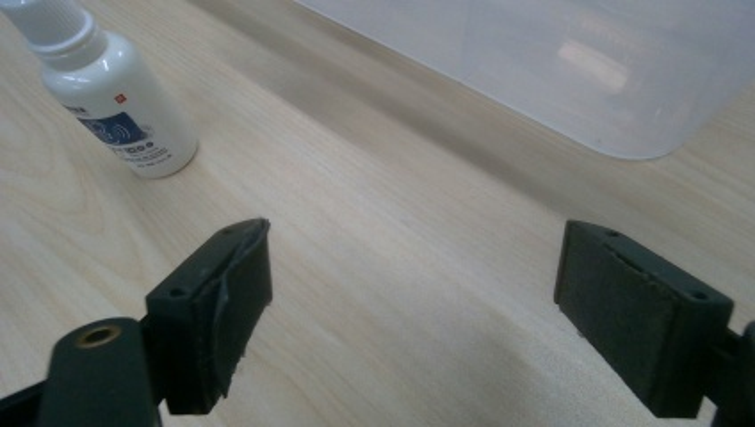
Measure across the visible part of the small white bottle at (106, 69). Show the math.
Physical size ~ 2.9 cm
Edges: (68, 108), (130, 45)
Size in pixels = sqrt((130 - 68)**2 + (108 - 45)**2) = 88 px
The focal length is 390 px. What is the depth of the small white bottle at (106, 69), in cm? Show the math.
Depth = focal length * physical size / size in pixels = 390 * 2.9 / 88 = 12.9 cm
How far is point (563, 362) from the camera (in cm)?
12.3
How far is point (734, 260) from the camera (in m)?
0.14
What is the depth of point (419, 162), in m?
0.16
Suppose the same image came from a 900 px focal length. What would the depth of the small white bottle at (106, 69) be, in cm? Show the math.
Depth = focal length * physical size / size in pixels = 900 * 2.9 / 88 = 29.7 cm
